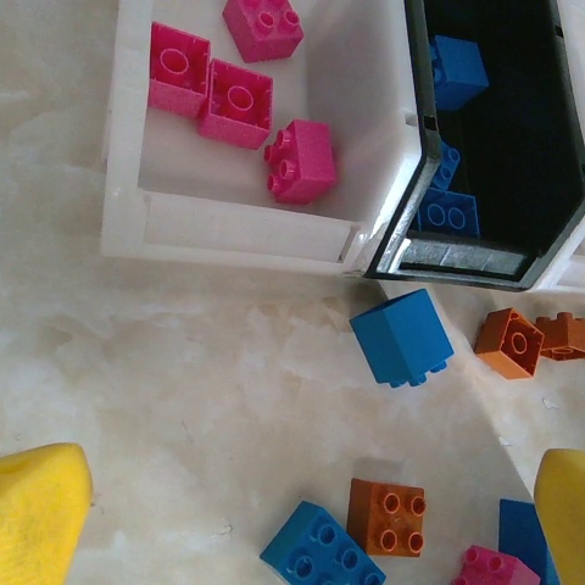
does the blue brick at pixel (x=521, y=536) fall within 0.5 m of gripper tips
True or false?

true

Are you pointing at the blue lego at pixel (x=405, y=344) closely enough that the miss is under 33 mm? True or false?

false

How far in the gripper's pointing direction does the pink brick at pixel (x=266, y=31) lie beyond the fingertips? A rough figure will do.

21 cm

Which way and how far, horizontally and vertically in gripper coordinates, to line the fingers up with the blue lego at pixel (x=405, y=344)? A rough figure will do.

5 cm right and 5 cm down

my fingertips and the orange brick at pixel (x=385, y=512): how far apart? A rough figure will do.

15 cm

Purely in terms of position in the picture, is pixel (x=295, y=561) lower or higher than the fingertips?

lower

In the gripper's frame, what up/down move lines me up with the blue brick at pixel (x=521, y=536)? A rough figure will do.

17 cm down

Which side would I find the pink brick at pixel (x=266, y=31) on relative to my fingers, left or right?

left

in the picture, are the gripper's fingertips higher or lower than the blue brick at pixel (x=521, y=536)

higher

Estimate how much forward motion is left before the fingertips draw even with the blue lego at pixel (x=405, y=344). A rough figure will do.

13 cm

